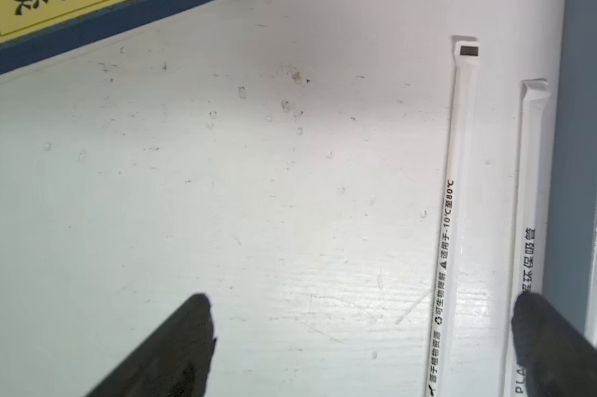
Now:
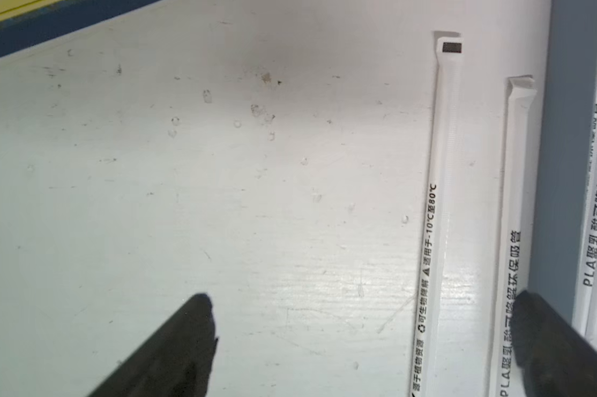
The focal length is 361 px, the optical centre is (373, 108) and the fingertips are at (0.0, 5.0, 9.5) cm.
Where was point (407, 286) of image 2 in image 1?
[425, 279]
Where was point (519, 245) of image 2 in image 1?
[533, 243]
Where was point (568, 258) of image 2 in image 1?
[581, 258]
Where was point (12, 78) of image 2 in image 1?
[71, 72]
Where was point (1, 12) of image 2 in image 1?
[67, 12]
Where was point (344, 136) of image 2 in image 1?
[367, 132]
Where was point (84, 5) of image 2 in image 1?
[138, 7]
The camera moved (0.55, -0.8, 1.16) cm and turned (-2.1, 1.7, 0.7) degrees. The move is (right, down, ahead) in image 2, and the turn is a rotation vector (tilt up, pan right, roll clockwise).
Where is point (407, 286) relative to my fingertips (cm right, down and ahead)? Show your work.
Same point in image 1: (425, 279)
Lens distortion: small
With the camera's turn undone = (425, 279) rotated by (2.1, -1.7, -0.7) degrees = (415, 262)
Parallax in y = 262 − 286 = -24 px
Pixels from centre = 262 − 108 = 154 px
Depth = (focal length × move down − pixels from centre × move ahead) ÷ parallax = (361 × (-0.8) − 154 × 1.16) ÷ (-24) = (-288.8 − 178.64) ÷ (-24) = -467.44 ÷ (-24) = 19.5 cm
Right of the camera ≈ 1.9 cm
Down from the camera ≈ 9.0 cm
From the fingertips = (right, down, depth) − fingertips = (1.9, 9.0, 19.5) − (0.0, 5.0, 9.5) = (1.9, 4.0, 10.0) cm
Between the fingers? no
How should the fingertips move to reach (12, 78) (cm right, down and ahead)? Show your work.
Same point in image 1: (71, 72)
Lens distortion: small
With the camera's turn undone = (71, 72) rotated by (2.1, -1.7, -0.7) degrees = (50, 61)
Parallax in x = 50 − 12 = 38 px
Pixels from centre = 50 − 373 = -323 px
Depth = (focal length × move right − pixels from centre × move ahead) ÷ parallax = (361 × 0.55 − (-323) × 1.16) ÷ 38 = (198.55 − (-374.68)) ÷ 38 = 573.23 ÷ 38 = 15.1 cm
Right of the camera = (x − centre x) × depth ÷ focal length = (12 − 373) × 15.1 ÷ 361 = -15.1 cm
Down from the camera = (y − centre y) × depth ÷ focal length = (78 − 108) × 15.1 ÷ 361 = -1.3 cm
From the fingertips = (right, down, depth) − fingertips = (-15.1, -1.3, 15.1) − (0.0, 5.0, 9.5) = (-15.1, -6.3, 5.6) cm
Between the fingers? no
